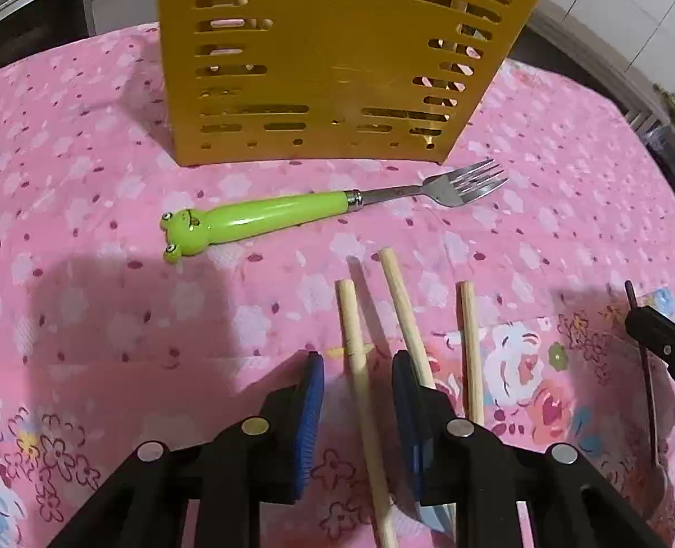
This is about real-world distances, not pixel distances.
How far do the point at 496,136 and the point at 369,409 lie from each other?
0.21 m

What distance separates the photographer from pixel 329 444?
113 millimetres

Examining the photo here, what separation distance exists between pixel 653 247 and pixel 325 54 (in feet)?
1.05

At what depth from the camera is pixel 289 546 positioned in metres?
0.09

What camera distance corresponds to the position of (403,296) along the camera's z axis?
13.9 cm

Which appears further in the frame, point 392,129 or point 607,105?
point 607,105

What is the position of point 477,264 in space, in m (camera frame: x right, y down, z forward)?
(0.068, -0.005, 0.160)

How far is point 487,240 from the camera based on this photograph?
0.556ft

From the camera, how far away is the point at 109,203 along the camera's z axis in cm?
13.6

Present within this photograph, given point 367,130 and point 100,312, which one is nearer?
point 100,312

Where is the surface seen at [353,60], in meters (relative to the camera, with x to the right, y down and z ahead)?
(0.005, -0.088, 0.124)

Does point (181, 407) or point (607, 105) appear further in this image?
point (607, 105)

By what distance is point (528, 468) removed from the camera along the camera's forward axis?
0.06 m

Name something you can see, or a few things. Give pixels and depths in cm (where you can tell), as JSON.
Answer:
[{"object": "pink floral tablecloth", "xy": [49, 173]}, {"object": "yellow slotted holder", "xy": [335, 44], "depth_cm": 11.5}, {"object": "wooden chopstick", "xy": [366, 426], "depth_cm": 11.5}, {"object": "green frog handle", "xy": [267, 212], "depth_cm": 14.0}]

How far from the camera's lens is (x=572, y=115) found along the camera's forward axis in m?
0.29

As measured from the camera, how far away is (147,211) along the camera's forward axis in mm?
138

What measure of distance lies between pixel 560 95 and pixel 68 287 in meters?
0.47

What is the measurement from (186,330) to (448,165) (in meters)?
0.17
